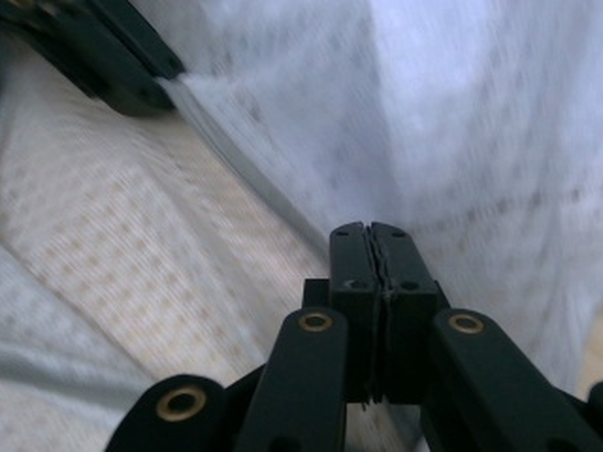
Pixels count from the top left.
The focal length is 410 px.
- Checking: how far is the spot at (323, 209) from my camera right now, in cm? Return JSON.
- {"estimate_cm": 11.4}
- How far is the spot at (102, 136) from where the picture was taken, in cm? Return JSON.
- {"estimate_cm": 15.1}
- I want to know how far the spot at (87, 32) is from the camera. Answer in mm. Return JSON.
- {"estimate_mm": 125}
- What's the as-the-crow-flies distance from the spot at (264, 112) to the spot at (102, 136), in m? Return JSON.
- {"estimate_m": 0.062}
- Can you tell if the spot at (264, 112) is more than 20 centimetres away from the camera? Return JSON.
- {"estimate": false}
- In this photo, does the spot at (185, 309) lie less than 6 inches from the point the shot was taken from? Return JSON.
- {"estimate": true}
